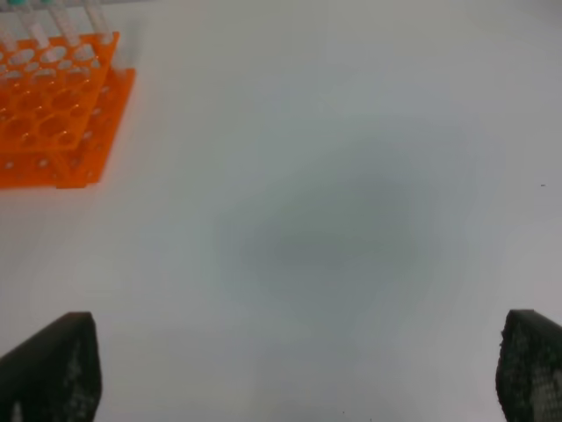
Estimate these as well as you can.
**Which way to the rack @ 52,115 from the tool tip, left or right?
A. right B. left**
B

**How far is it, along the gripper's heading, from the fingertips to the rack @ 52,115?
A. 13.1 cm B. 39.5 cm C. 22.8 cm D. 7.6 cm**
B

